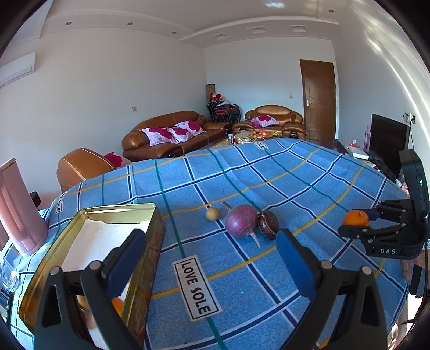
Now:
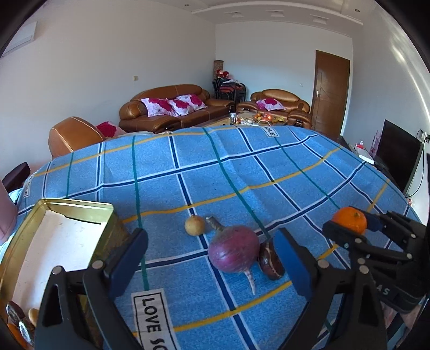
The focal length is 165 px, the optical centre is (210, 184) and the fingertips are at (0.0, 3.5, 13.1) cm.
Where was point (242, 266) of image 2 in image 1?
[247, 228]
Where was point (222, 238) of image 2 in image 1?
[233, 211]
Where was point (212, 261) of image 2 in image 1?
[228, 229]
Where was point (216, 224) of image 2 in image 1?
[227, 205]
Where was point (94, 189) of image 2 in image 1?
[128, 201]
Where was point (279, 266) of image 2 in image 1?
[273, 226]
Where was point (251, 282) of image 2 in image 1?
[256, 240]
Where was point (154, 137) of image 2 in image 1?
[172, 159]
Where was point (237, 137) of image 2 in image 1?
[235, 153]
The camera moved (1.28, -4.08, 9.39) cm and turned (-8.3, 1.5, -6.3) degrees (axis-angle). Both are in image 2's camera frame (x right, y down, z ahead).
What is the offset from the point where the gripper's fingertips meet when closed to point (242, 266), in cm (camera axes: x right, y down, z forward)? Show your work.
In image 1: (247, 228)
Lens distortion: too large to triangulate
Depth by eye ≈ 13.6 cm
Right of the camera ≈ 2.9 cm
Down from the camera ≈ 7.6 cm
Offset = (right, down, depth) - fingertips = (2.9, 7.6, 13.6) - (0.0, 3.5, 13.1) = (2.9, 4.1, 0.5) cm
Between the fingers? no
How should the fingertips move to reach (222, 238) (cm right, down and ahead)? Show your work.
In image 1: (233, 211)
Lens distortion: small
With the camera's turn undone = (233, 211) rotated by (8.3, -1.5, 6.3) degrees = (227, 189)
Shift in y = 189 - 238 = -49 px
Pixels from centre = 189 - 184 = 5 px
Depth = (focal length * move down - pixels from centre * move ahead) / shift = (165 * (-4.08) - 5 * 9.39) / (-49) = (-673.2 - 46.95) / (-49) = -720.15 / (-49) = 14.7 cm
Right of the camera ≈ 1.2 cm
Down from the camera ≈ 5.0 cm
Offset = (right, down, depth) - fingertips = (1.2, 5.0, 14.7) - (0.0, 3.5, 13.1) = (1.2, 1.5, 1.6) cm
Between the fingers? no
